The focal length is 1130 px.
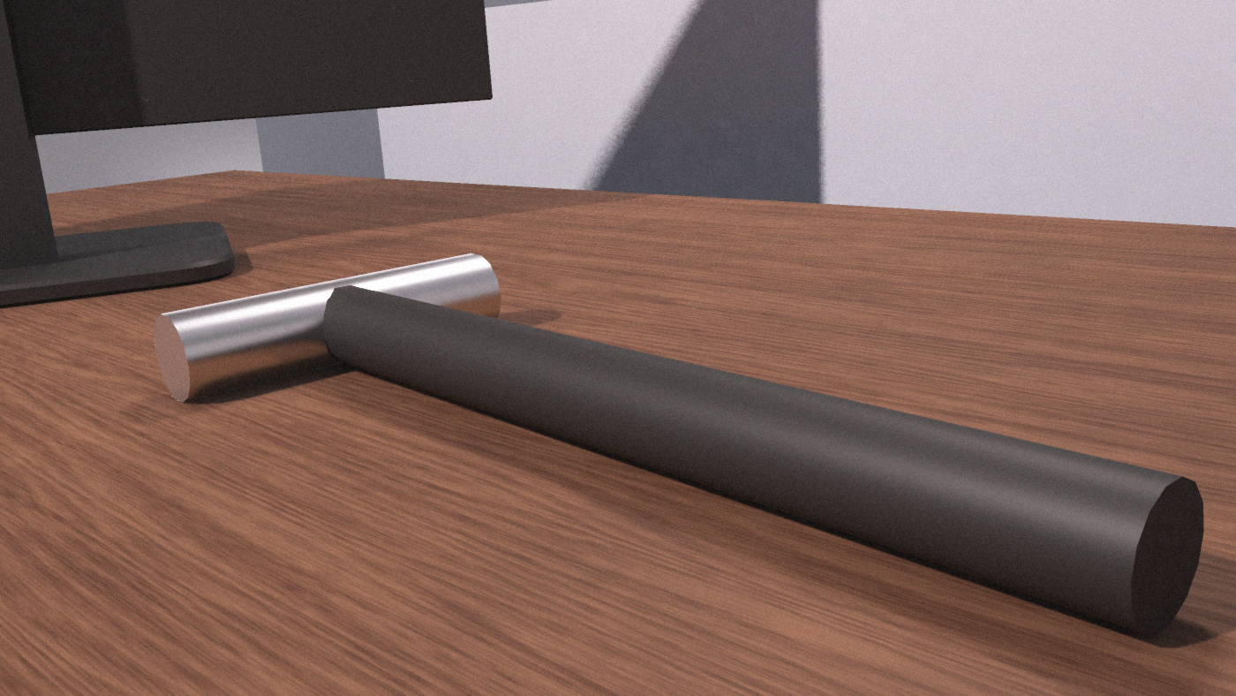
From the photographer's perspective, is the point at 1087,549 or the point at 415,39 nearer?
the point at 1087,549

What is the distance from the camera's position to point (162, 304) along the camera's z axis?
486mm

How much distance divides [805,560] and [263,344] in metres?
0.196

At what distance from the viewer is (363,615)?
19.9 cm

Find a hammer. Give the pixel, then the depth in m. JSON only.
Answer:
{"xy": [729, 435], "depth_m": 0.224}

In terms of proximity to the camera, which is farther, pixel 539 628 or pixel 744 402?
pixel 744 402

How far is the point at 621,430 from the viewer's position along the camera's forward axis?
0.248 metres

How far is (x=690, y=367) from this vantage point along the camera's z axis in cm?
24.6

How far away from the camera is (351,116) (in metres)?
4.699

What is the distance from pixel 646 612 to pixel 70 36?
49.6 centimetres

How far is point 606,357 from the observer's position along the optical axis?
10.27 inches

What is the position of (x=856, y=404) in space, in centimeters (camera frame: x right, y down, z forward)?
(4.5, 1.1, 21.4)

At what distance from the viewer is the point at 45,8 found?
55.0 centimetres

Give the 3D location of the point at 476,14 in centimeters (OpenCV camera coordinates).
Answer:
(-7.8, -18.4, 62.4)

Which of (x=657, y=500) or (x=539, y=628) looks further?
(x=657, y=500)

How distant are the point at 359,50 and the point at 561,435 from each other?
1.307 ft

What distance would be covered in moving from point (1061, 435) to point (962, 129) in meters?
0.558

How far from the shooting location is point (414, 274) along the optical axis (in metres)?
0.378
